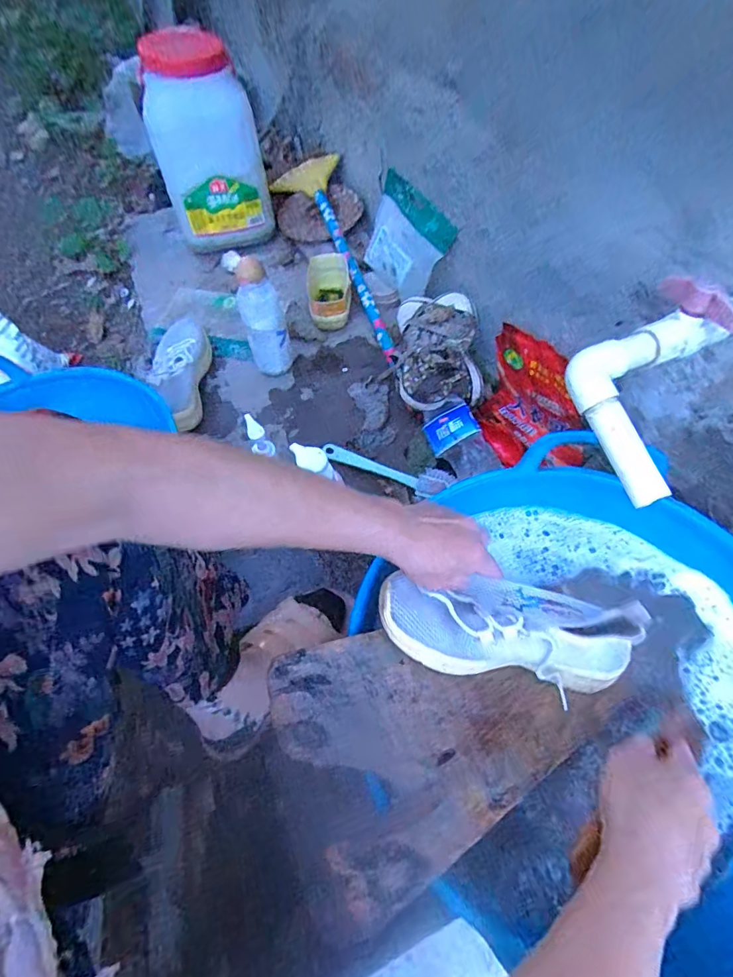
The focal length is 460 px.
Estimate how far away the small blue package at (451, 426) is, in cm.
66.4
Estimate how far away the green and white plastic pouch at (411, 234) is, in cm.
84.6
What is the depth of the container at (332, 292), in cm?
87.3
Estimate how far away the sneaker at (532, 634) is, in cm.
39.4
